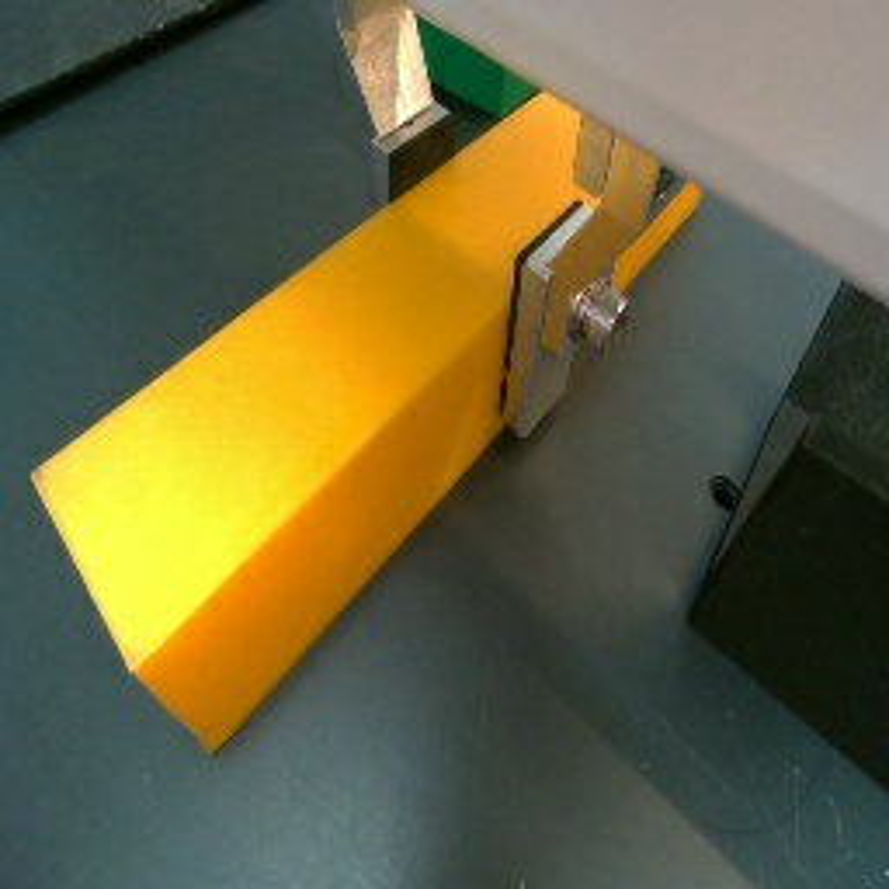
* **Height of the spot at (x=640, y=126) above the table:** 8 cm.
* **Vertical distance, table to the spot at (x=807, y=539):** 4 cm.
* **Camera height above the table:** 11 cm.
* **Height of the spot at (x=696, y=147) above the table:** 8 cm.
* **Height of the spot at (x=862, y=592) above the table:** 3 cm.
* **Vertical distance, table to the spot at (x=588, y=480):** 0 cm.
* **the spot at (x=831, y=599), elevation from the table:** 3 cm.
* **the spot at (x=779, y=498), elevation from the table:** 4 cm.
